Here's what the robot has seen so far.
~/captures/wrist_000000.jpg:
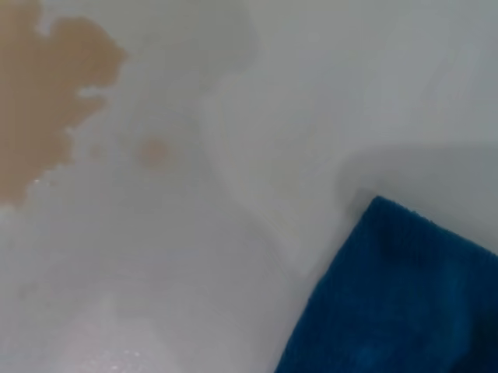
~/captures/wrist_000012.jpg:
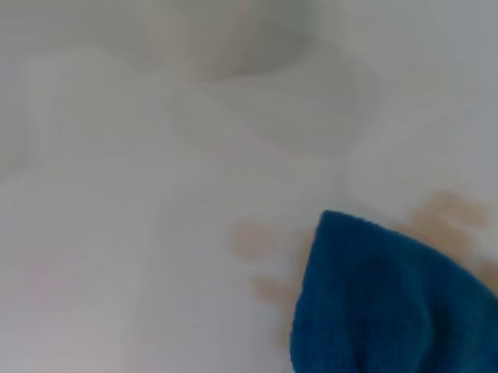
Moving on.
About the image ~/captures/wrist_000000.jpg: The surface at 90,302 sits 21.1 cm from the camera.
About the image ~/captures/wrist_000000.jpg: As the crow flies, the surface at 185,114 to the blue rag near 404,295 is 13.2 cm.
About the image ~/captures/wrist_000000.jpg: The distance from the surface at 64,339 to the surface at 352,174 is 15.0 cm.
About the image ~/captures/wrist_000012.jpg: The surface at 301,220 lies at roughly 25.4 cm from the camera.
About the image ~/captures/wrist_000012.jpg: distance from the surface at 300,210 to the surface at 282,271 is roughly 3.4 cm
